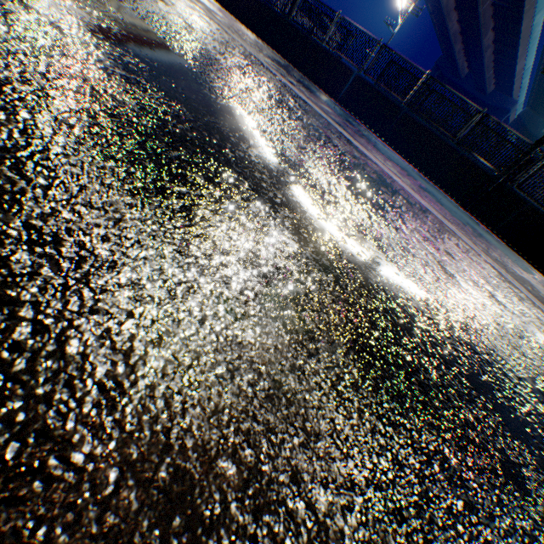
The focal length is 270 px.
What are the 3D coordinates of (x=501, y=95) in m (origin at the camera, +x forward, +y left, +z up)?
(45.88, -38.78, 29.75)

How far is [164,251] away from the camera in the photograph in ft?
2.53

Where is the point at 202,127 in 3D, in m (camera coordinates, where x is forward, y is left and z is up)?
(1.56, 0.40, 0.83)

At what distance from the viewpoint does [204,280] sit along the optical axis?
780 millimetres

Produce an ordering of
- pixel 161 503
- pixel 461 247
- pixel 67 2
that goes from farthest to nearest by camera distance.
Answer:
1. pixel 461 247
2. pixel 67 2
3. pixel 161 503

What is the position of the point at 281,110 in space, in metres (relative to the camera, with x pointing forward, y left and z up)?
(3.34, -0.12, 1.98)

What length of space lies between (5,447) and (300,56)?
54.6ft

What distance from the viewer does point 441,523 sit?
2.18ft

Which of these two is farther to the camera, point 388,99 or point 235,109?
point 388,99

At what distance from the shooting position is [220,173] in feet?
4.23

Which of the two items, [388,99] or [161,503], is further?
[388,99]

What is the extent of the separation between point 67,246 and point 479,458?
1376 mm

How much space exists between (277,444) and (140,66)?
84.5 inches

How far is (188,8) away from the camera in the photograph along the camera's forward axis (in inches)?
217

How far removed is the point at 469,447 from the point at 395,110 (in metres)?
13.0

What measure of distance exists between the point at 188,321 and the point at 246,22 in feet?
64.2

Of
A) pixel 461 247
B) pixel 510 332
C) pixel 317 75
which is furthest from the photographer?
pixel 317 75

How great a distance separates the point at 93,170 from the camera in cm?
84

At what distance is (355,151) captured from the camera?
14.9 ft

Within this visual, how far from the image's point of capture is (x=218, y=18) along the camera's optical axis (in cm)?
831

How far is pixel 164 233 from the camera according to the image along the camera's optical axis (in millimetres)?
820

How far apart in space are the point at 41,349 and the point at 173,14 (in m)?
5.25

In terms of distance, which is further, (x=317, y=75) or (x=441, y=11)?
(x=441, y=11)
